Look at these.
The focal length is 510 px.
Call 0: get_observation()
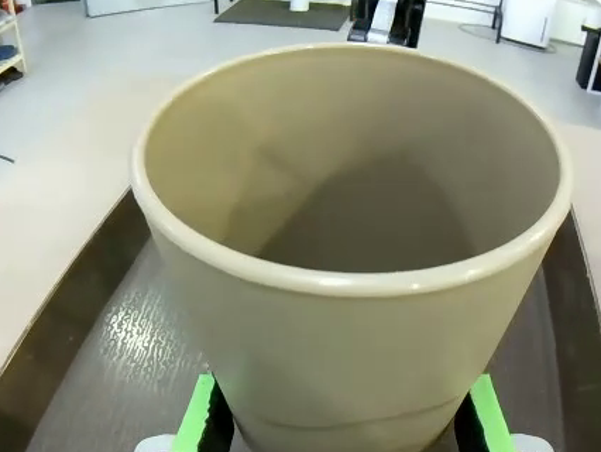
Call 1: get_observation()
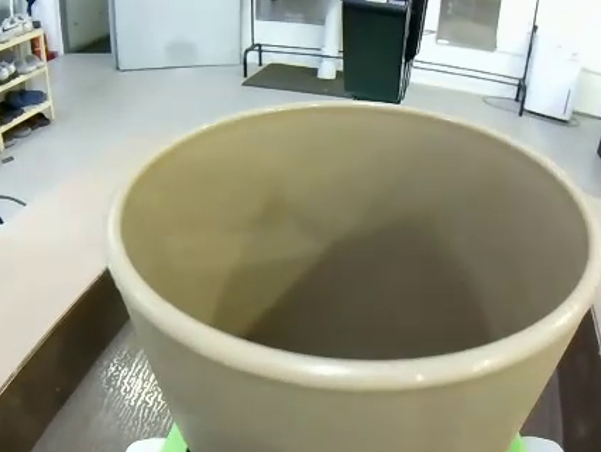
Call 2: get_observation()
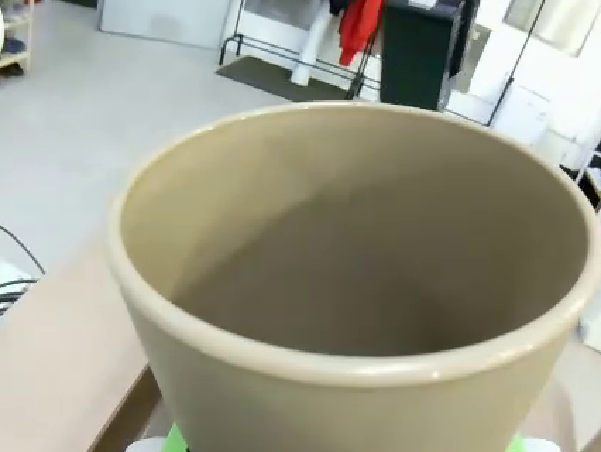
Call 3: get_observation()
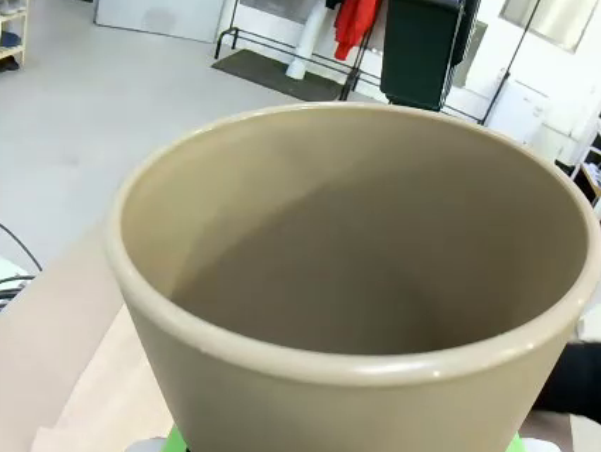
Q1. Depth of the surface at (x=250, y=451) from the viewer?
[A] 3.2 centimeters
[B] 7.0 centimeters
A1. B

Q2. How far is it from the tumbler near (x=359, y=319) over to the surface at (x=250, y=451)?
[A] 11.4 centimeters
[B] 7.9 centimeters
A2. B

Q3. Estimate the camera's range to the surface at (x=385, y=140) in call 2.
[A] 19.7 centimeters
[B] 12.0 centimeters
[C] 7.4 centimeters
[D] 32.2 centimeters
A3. B

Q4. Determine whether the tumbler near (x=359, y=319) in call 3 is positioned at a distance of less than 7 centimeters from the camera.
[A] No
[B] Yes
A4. A

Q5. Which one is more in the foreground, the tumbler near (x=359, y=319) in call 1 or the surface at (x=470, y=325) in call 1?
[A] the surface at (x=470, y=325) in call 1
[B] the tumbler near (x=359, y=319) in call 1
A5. A

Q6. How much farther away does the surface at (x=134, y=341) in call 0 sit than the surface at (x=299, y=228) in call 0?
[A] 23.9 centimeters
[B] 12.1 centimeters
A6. B

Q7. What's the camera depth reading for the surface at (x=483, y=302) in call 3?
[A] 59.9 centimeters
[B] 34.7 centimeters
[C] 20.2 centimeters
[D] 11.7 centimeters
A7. D

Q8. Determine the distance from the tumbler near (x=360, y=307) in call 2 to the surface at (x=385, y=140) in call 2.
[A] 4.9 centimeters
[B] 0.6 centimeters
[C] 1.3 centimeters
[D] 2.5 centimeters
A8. A

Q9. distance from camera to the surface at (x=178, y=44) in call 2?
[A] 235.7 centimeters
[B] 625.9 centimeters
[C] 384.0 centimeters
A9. C

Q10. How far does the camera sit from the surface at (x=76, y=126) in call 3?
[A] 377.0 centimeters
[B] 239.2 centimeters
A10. B

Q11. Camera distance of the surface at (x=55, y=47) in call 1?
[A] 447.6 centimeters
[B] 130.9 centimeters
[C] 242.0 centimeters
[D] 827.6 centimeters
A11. A

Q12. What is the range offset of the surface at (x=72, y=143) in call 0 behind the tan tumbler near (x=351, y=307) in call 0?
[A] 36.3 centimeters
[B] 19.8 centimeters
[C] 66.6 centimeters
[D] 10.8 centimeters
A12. A

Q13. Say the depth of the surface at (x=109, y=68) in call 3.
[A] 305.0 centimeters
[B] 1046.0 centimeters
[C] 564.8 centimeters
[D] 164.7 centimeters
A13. A

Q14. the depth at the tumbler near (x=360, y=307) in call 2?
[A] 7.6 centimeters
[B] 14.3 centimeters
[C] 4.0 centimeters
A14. B

